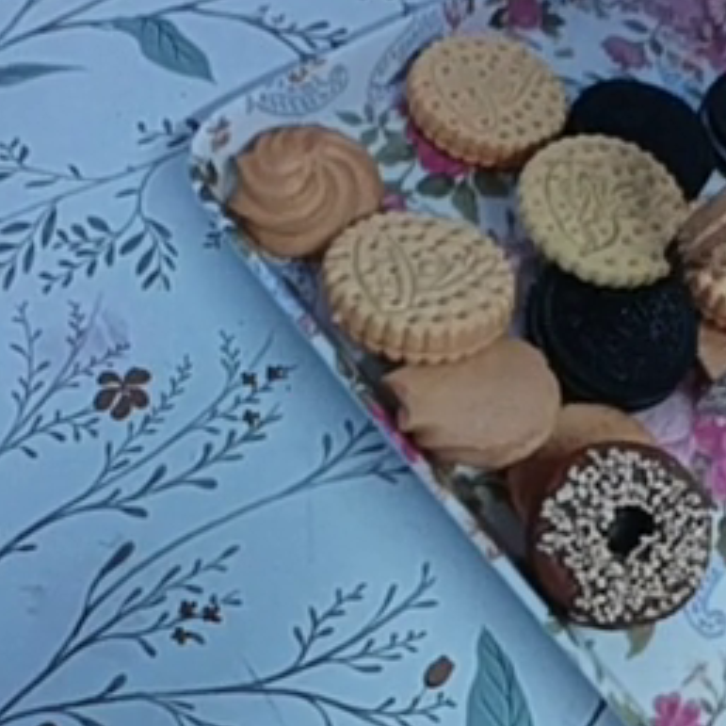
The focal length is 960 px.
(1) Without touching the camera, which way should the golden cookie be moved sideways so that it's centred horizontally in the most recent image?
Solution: Left.
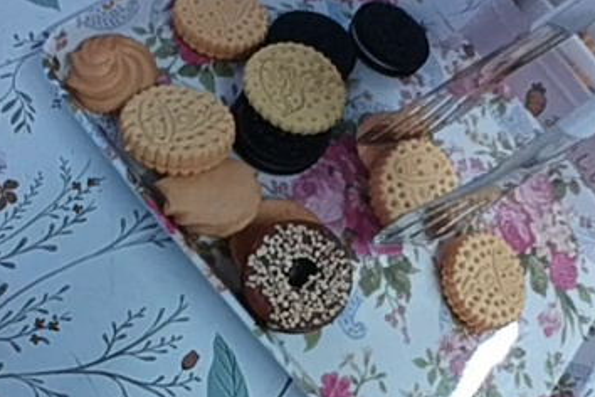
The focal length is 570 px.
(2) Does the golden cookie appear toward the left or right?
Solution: Left.
